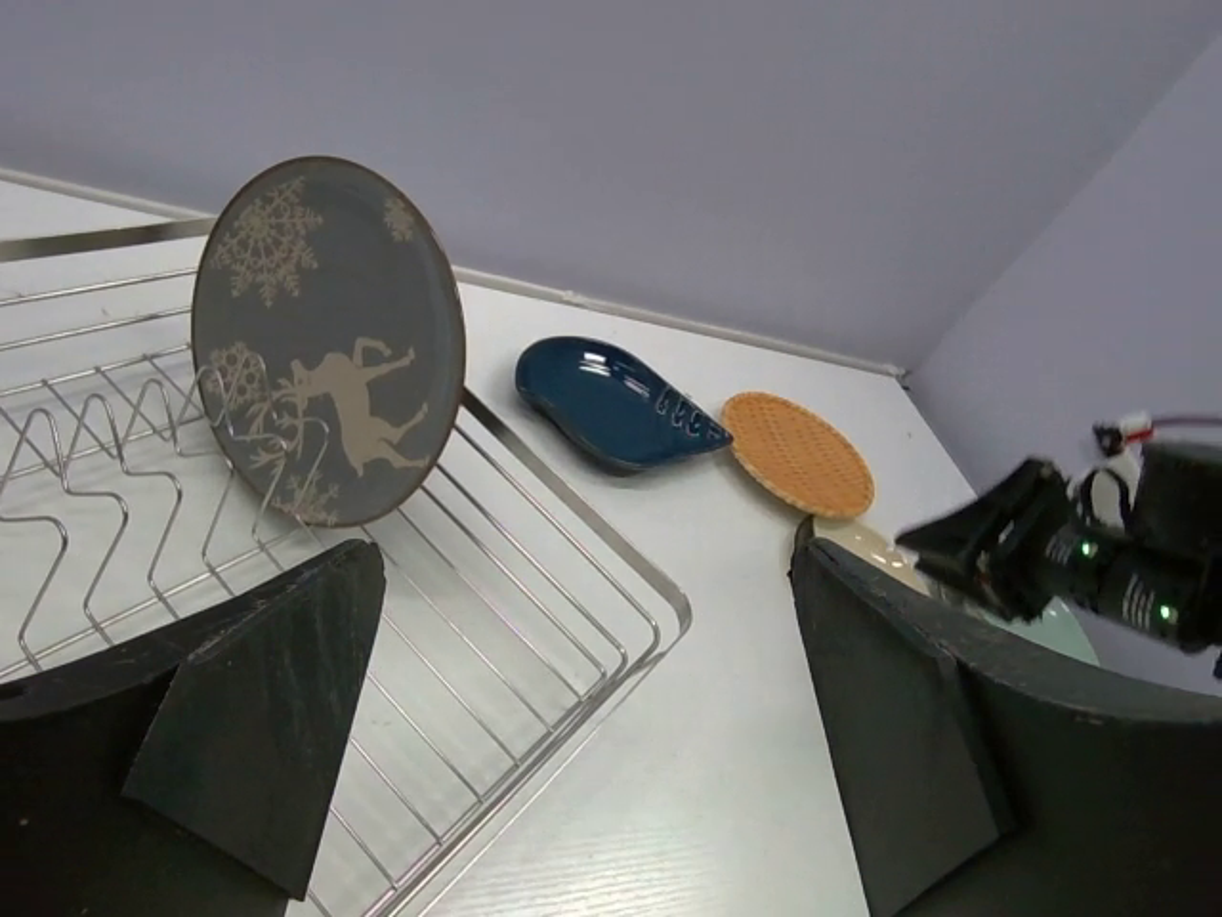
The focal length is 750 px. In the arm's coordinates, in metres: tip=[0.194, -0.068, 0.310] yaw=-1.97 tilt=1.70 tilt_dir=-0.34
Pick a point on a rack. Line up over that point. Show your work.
Rack: at (527, 619)
Spot straight below the gripper: below the picture
Error right in the picture ≈ 0.074 m
Error up in the picture ≈ 0.200 m
Picture right, in the arm's axes = (cos(yaw), sin(yaw)) = (cos(-1.97), sin(-1.97)) = (-0.389, -0.921)
Picture up, in the arm's axes = (-sin(yaw), cos(yaw)) = (0.921, -0.389)
Move = error right · picture right + error up · picture up = 0.074 · (-0.389, -0.921) + 0.200 · (0.921, -0.389) = (0.155, -0.146) m
Goal = tip + move = (0.194, -0.068) + (0.155, -0.146) = (0.349, -0.214) m
Length of the move = √(0.155² + (-0.146)²) = 0.213 m
Lined up to begin with (within 0.02 m)? 0.213 ≥ 0.02, so no
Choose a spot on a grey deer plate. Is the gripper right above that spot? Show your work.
Grey deer plate: at (325, 306)
Spot straight below the gripper: below the picture
Error right in the picture ≈ -0.104 m
Error up in the picture ≈ 0.289 m
Picture right, in the arm's axes = (cos(yaw), sin(yaw)) = (cos(-1.97), sin(-1.97)) = (-0.389, -0.921)
Picture up, in the arm's axes = (-sin(yaw), cos(yaw)) = (0.921, -0.389)
Move = error right · picture right + error up · picture up = -0.104 · (-0.389, -0.921) + 0.289 · (0.921, -0.389) = (0.307, -0.017) m
Goal = tip + move = (0.194, -0.068) + (0.307, -0.017) = (0.501, -0.085) m
Length of the move = √(0.307² + (-0.017)²) = 0.307 m
Lined up (within 0.02 m)? 0.307 ≥ 0.02, so no
